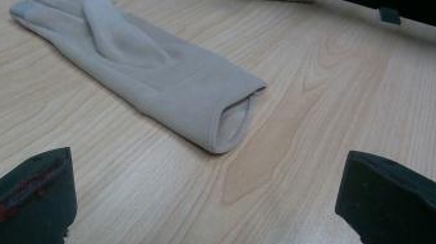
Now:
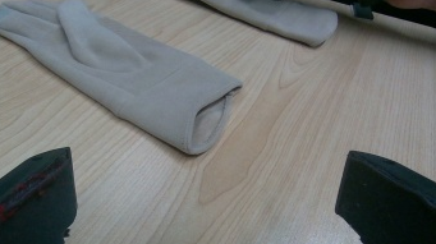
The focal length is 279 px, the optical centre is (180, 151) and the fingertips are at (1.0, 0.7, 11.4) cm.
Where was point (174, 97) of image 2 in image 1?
[198, 95]
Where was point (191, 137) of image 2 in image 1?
[215, 136]
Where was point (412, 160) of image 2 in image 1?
out of view
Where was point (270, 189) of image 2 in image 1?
[294, 192]
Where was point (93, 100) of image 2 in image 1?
[117, 95]
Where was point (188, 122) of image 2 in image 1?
[213, 120]
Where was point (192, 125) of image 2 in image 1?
[216, 124]
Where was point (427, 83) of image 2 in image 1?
out of view
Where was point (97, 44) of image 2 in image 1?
[122, 39]
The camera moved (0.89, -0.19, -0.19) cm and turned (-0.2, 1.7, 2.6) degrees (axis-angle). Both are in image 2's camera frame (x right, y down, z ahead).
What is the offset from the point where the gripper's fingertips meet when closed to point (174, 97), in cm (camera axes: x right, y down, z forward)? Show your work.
Same point in image 1: (198, 95)
Lens distortion: small
Without the rotation = (198, 95) rotated by (0.2, -1.7, -2.6) degrees = (187, 93)
Shift in x = 187 − 174 = 13 px
Pixels from centre = 187 − 180 = 7 px
Depth = (focal length × move right − pixels from centre × move ahead) ÷ shift = (279 × 0.89 − 7 × (-0.19)) ÷ 13 = (248.31 − (-1.33)) ÷ 13 = 249.64 ÷ 13 = 19.2 cm
Right of the camera = (x − centre x) × depth ÷ focal length = (174 − 180) × 19.2 ÷ 279 = -0.4 cm
Down from the camera = (y − centre y) × depth ÷ focal length = (97 − 151) × 19.2 ÷ 279 = -3.7 cm
Offset = (right, down, depth) − fingertips = (-0.4, -3.7, 19.2) − (1.0, 0.7, 11.4) = (-1.4, -4.4, 7.8) cm
Between the fingers? no
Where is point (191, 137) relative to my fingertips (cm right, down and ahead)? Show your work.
Same point in image 1: (215, 136)
Lens distortion: small
Without the rotation = (215, 136) rotated by (0.2, -1.7, -2.6) degrees = (206, 134)
Shift in x = 206 − 191 = 15 px
Pixels from centre = 206 − 180 = 26 px
Depth = (focal length × move right − pixels from centre × move ahead) ÷ shift = (279 × 0.89 − 26 × (-0.19)) ÷ 15 = (248.31 − (-4.94)) ÷ 15 = 253.25 ÷ 15 = 16.9 cm
Right of the camera = (x − centre x) × depth ÷ focal length = (191 − 180) × 16.9 ÷ 279 = 0.7 cm
Down from the camera = (y − centre y) × depth ÷ focal length = (137 − 151) × 16.9 ÷ 279 = -0.8 cm
Offset = (right, down, depth) − fingertips = (0.7, -0.8, 16.9) − (1.0, 0.7, 11.4) = (-0.3, -1.5, 5.5) cm
Between the fingers? no
